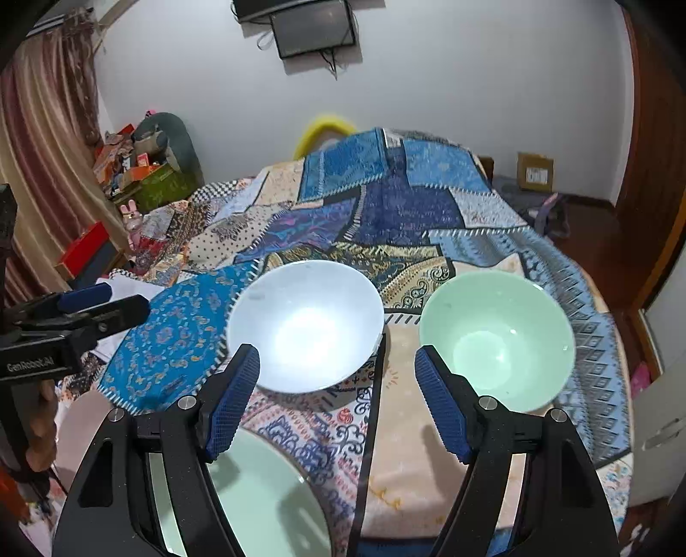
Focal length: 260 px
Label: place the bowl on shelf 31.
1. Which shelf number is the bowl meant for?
The bowl is meant for shelf 31.
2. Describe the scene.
A table covered with a patchwork-patterned cloth stands in a room with pale walls, with several pieces of dishware on it. Black robotic grippers reach in from the bottom and left edges. Behind the table are a striped curtain, a pile of assorted items and a wall-mounted screen.
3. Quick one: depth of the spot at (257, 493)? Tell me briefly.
I'd estimate 15.0 cm.
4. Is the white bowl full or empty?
Empty
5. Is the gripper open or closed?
Open
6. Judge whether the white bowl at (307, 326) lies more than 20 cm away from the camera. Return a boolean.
True
